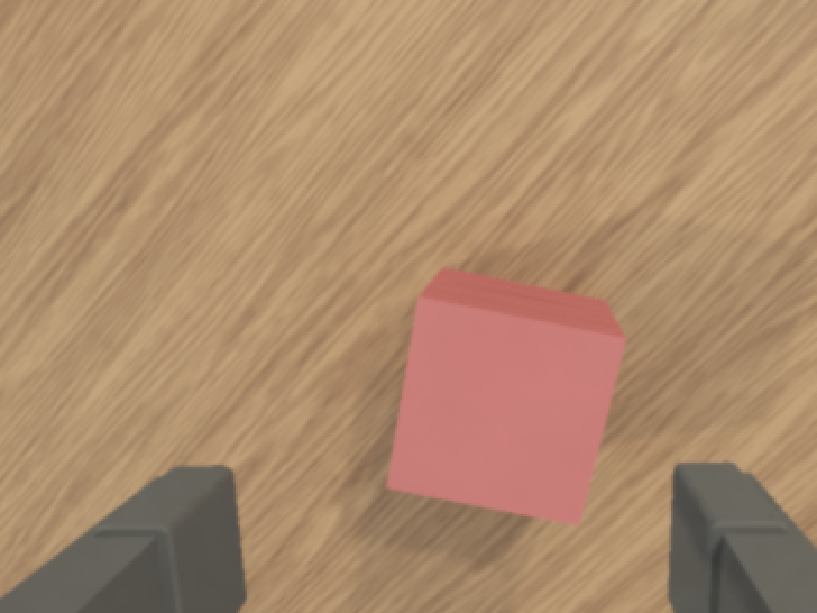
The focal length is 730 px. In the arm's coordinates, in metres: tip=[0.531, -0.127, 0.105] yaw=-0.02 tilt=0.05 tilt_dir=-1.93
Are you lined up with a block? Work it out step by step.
Block: pixel (506, 396)
Going straight down, the gripper lands at: (487, 368)
Gap right in the image ≈ 0.005 m
Gap up in the image ≈ -0.009 m
Image right, in the arm's axes = (cos(yaw), sin(yaw)) = (cos(-0.02), sin(-0.02)) = (1.000, -0.020)
Image up, in the arm's axes = (-sin(yaw), cos(yaw)) = (0.020, 1.000)
Move = gap right × image right + gap up × image up = 0.005 × (1.000, -0.020) + (-0.009) × (0.020, 1.000) = (0.005, -0.009) m
Goal = tip + move = (0.531, -0.127) + (0.005, -0.009) = (0.536, -0.136) m
Length of the move = √(0.005² + (-0.009)²) = 0.010 m
Lined up (within 0.02 m)? 0.010 < 0.02, so yes
